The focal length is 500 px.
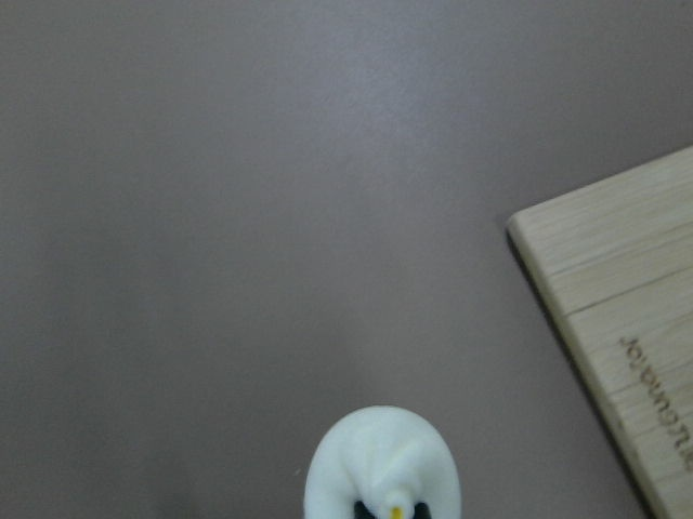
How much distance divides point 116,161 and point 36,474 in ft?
0.628

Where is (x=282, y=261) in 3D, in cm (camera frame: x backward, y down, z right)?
(-30.4, 0.2, -4.0)

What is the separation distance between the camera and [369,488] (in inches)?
5.90

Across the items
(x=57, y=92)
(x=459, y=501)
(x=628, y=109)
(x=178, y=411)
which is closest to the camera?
(x=459, y=501)

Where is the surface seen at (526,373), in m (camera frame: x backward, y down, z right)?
(-0.278, 0.064, 0.099)

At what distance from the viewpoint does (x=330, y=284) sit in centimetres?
29.8

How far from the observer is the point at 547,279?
278mm

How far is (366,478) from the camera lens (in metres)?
0.154

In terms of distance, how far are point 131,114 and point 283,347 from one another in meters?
0.190

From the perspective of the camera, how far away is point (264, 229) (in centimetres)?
31.0

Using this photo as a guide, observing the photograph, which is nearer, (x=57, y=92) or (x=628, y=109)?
(x=628, y=109)

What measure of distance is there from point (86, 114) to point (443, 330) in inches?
10.84

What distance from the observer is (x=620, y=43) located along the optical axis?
335mm

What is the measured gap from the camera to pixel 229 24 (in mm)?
355

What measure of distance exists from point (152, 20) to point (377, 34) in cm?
16.2

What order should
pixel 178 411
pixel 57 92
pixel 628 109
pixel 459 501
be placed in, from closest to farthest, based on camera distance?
pixel 459 501 < pixel 178 411 < pixel 628 109 < pixel 57 92

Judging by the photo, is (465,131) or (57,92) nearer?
(465,131)

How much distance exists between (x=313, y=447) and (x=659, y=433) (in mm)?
179

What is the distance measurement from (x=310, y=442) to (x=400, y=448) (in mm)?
126

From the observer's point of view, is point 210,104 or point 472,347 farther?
point 210,104

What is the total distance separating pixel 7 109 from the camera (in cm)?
34.2

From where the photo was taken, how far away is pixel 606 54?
333 millimetres

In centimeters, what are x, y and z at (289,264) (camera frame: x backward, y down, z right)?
(-30.3, 0.4, -3.5)
